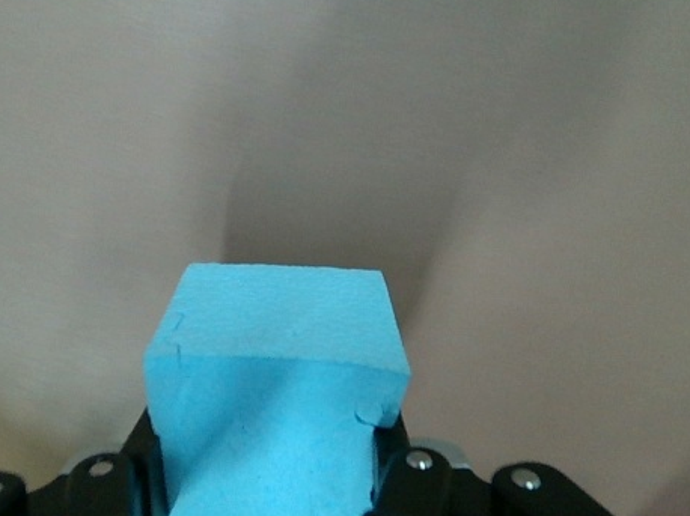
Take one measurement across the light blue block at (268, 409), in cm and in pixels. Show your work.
Actual size: about 5.4 cm
Edge pixels: (149, 409), (398, 409)
Size in pixels = 398 - 149 = 249 px
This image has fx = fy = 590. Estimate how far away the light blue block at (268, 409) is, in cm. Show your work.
Depth = focal length * actual size / size in pixels = 590 * 5.4 / 249 = 12.8 cm
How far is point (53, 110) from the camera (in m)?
0.191
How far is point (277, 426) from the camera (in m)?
0.127
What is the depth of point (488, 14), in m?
0.200
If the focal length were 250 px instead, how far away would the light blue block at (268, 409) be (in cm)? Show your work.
Depth = focal length * actual size / size in pixels = 250 * 5.4 / 249 = 5.4 cm
